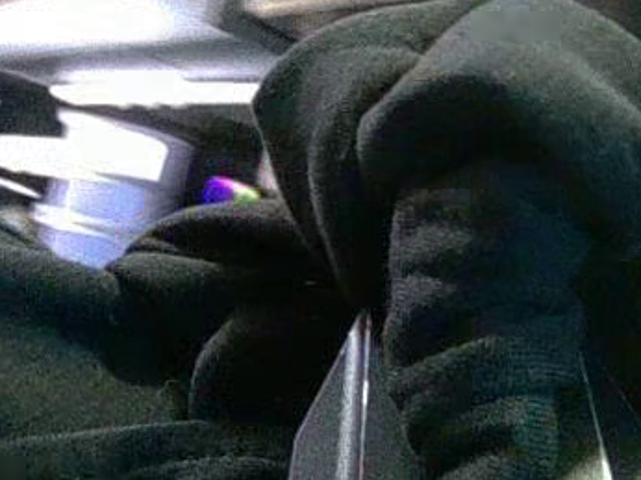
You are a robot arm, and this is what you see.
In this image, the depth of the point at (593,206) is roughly 2.5 in.
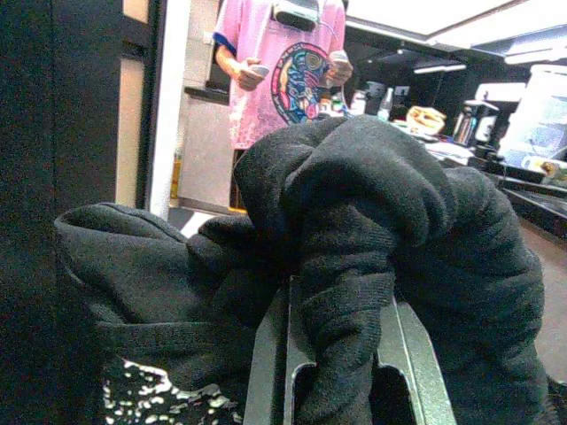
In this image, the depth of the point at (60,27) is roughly 9.2 in.
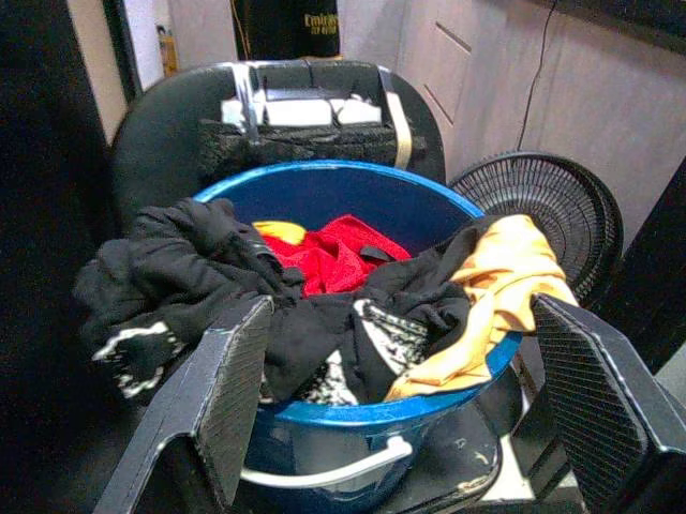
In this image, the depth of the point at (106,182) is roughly 18.9 in.
